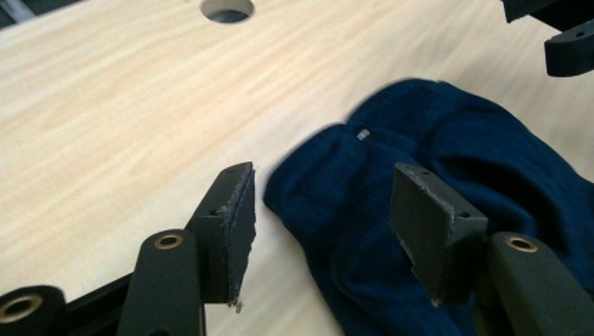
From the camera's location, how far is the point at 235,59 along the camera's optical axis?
257mm

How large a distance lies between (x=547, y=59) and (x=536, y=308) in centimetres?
15.2

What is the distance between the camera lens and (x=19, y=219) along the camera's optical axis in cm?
17.3

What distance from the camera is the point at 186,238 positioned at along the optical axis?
70 mm

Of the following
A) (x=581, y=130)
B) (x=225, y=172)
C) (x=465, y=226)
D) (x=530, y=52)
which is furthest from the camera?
(x=530, y=52)

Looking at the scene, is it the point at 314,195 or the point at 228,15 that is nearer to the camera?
the point at 314,195

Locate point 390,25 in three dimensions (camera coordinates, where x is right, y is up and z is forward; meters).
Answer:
(0.091, 0.140, 0.303)

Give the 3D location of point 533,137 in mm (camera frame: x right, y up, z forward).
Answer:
(149, 19, 195)

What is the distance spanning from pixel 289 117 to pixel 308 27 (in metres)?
0.110

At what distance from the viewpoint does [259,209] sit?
19.1cm

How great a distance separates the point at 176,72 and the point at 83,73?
6.8 centimetres

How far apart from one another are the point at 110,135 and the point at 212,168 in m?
0.074

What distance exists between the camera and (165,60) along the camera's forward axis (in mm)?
248

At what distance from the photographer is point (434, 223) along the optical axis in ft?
0.253

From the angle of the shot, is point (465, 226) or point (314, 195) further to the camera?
point (314, 195)

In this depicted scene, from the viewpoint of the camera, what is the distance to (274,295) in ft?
0.547

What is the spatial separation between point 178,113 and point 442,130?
0.589 feet

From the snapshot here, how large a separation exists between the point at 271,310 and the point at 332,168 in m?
0.085

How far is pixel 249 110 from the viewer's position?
0.756ft

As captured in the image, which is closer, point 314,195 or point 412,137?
point 314,195

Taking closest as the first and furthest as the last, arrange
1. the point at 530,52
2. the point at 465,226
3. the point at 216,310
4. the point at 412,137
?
1. the point at 465,226
2. the point at 216,310
3. the point at 412,137
4. the point at 530,52

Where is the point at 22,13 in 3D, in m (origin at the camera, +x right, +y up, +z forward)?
(-1.036, 0.583, 1.164)

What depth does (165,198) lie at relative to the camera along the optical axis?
0.618 feet
